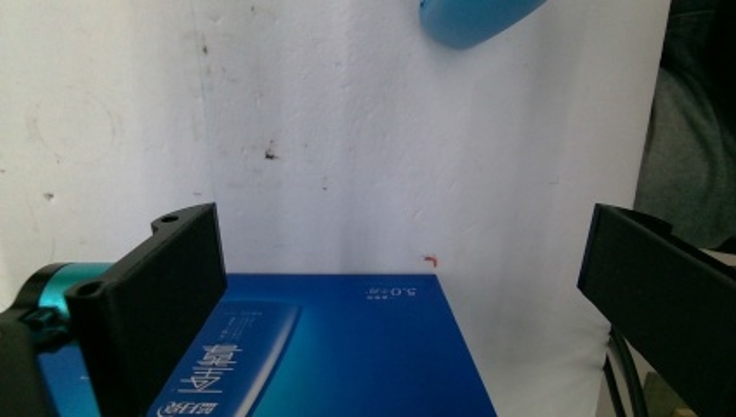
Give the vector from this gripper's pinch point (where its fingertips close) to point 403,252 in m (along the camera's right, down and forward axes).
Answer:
(0.016, 0.025, 0.155)

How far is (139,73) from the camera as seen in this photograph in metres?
0.237

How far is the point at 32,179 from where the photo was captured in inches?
9.85

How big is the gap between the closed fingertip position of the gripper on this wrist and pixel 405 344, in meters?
0.104

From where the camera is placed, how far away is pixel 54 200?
25.4 centimetres

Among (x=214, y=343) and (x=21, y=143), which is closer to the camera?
(x=214, y=343)

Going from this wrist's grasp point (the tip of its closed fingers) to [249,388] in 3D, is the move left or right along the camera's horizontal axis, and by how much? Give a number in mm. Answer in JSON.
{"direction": "left", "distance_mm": 62}

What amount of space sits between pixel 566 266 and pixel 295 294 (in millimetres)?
194

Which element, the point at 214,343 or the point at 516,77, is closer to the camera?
the point at 214,343

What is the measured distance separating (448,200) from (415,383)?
12.9cm

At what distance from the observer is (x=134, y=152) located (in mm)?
248

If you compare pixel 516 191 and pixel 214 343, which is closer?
pixel 214 343

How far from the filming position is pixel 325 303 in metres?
0.232

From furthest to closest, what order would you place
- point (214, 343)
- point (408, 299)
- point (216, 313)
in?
point (408, 299) > point (216, 313) > point (214, 343)

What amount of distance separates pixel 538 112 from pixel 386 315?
0.165m

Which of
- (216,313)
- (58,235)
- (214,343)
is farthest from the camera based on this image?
(58,235)

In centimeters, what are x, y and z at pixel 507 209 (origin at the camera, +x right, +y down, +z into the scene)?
(9.9, 0.1, 26.2)

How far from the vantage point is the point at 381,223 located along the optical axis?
26.2 centimetres

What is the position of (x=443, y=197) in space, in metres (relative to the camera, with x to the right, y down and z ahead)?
(0.053, -0.007, 0.259)

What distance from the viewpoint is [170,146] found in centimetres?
24.7

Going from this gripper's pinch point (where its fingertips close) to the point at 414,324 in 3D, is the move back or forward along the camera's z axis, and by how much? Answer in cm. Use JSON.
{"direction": "forward", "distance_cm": 10.0}

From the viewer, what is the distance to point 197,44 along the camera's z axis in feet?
0.767

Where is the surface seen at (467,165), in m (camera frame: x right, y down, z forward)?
(0.069, -0.028, 0.255)

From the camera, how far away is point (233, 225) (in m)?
0.260

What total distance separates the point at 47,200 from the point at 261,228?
146 mm

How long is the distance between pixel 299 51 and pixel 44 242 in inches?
8.71

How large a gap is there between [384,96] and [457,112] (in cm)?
4.9
